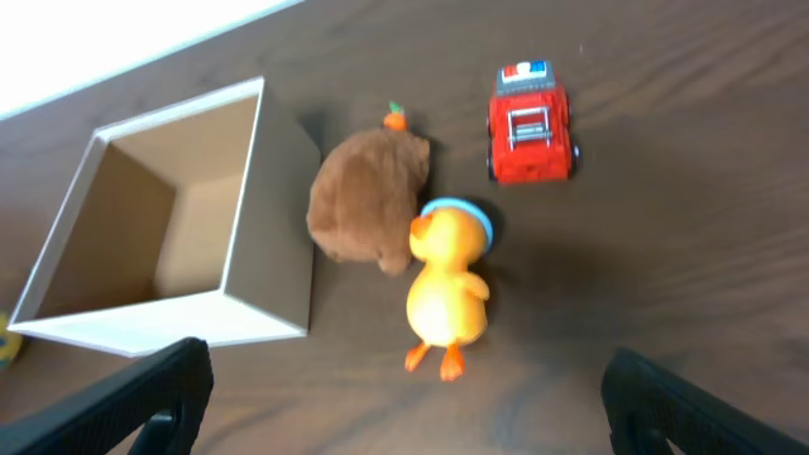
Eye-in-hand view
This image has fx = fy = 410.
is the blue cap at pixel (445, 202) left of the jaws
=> No.
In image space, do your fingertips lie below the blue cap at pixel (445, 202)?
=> Yes.
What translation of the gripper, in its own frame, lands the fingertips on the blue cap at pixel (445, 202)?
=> Right: 30 millimeters; down: 34 millimeters; forward: 197 millimeters.
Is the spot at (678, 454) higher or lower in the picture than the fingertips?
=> Lower.
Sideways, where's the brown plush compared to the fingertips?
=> Left: 21 millimeters.
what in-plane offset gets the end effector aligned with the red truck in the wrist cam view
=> Right: 89 millimeters; up: 2 millimeters.
